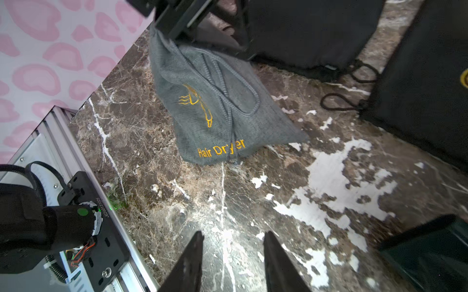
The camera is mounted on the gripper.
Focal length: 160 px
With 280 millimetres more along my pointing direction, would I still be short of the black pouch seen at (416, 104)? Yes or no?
no

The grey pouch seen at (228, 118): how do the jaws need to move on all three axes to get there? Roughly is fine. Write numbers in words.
left by six millimetres, up by thirty-one millimetres, forward by one hundred twenty-one millimetres

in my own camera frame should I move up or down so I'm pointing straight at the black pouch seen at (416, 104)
up

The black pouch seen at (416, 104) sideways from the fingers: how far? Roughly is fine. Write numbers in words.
right by two hundred nineteen millimetres

